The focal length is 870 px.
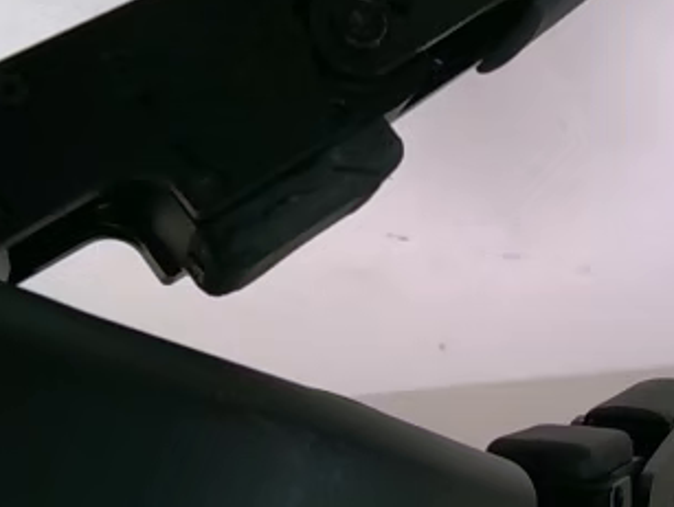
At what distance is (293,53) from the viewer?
0.09 metres

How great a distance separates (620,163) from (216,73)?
0.34 metres

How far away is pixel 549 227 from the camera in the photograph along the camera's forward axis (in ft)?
1.46

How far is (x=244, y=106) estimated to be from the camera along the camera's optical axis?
8.6cm

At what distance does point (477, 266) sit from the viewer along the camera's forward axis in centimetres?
48.9

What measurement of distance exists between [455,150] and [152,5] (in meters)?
0.31

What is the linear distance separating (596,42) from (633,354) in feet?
1.22

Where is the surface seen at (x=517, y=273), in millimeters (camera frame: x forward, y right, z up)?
(494, 105, -12)

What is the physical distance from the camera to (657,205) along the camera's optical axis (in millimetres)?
422

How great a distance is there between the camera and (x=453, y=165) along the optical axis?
393 mm

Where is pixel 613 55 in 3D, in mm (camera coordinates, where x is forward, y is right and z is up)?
(320, 106, 76)

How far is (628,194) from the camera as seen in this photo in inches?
16.26

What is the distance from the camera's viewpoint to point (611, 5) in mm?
294

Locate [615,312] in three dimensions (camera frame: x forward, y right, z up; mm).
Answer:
(552, 184, -39)

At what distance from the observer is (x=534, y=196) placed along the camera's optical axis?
0.42 meters
